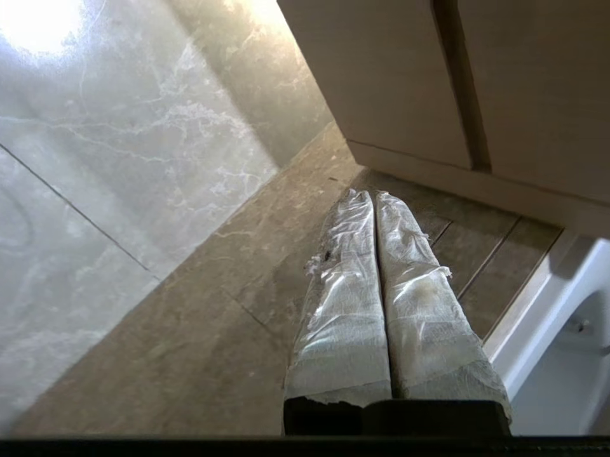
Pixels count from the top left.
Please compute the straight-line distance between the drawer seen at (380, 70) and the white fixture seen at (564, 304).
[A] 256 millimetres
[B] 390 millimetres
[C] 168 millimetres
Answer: B
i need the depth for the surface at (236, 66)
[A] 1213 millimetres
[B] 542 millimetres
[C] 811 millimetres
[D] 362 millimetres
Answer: C
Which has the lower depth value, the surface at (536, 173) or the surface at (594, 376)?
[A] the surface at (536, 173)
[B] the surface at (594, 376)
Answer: A
